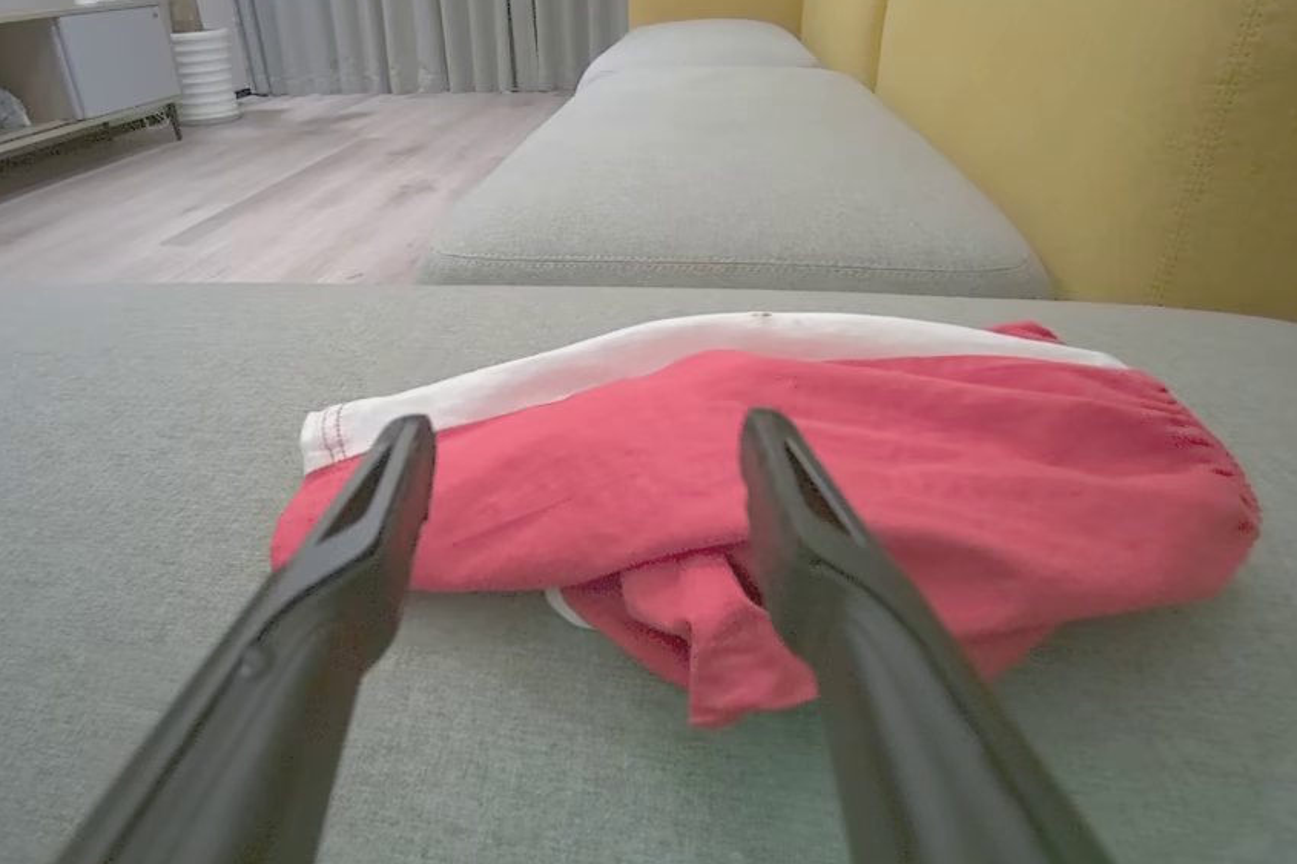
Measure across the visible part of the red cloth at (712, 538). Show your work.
Actual span: about 23.4 cm
Opposite edges: (426, 589), (1223, 448)
Apparent span = sqrt((1223 - 426)^2 + (589 - 448)^2) = 809 px
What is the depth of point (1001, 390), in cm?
22.5
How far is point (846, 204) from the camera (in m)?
0.67
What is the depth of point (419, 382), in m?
0.35
